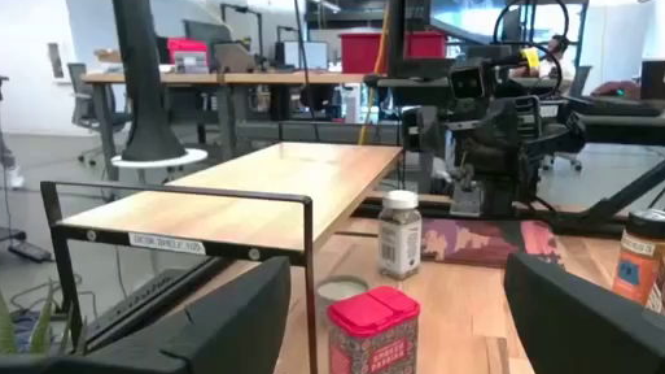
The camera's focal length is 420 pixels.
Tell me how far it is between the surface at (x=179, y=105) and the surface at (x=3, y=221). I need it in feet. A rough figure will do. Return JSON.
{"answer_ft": 5}
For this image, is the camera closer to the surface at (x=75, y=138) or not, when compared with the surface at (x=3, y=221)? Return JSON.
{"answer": false}
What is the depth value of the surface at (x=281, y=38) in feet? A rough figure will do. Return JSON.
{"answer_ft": 17}
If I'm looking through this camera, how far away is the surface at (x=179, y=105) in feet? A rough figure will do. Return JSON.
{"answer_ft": 12}
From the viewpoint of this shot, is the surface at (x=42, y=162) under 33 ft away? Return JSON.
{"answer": true}
